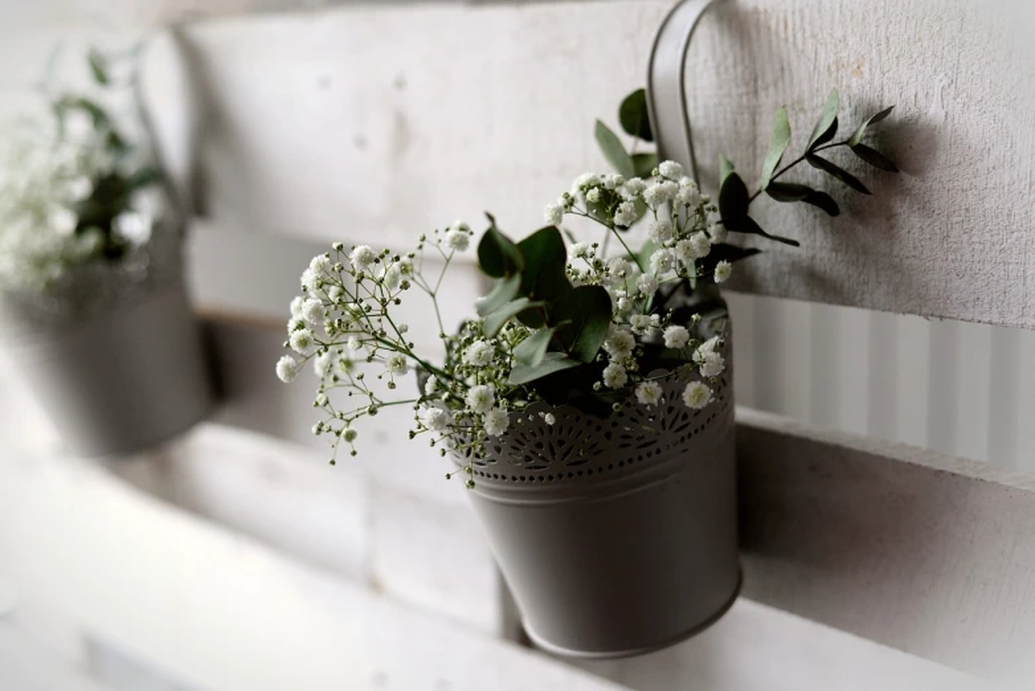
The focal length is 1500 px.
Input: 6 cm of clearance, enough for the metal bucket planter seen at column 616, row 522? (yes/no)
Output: no
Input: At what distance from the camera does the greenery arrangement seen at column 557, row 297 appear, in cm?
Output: 68.0 cm
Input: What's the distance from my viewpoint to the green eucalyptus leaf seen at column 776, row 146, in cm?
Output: 70.7 cm
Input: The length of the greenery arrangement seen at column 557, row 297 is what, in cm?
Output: 30.2 cm
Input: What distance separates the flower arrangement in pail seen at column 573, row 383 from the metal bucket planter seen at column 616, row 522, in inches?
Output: 2.9 in
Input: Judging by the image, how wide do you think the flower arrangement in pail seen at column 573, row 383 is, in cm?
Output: 26.6 cm
